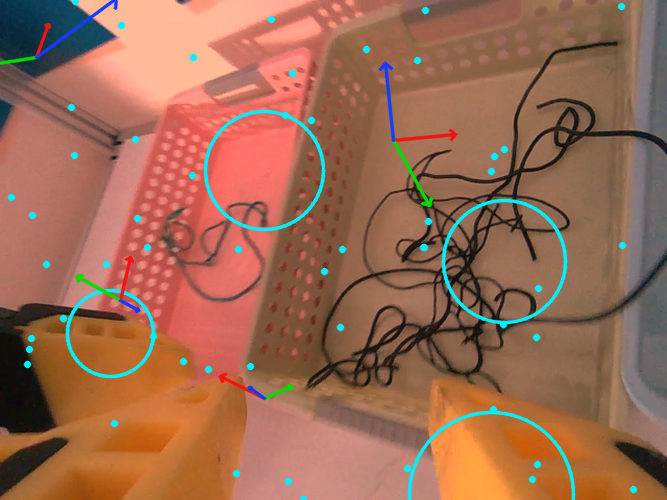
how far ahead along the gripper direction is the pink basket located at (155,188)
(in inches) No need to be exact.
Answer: 14 inches
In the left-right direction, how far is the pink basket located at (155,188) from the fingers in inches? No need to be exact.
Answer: left by 8 inches
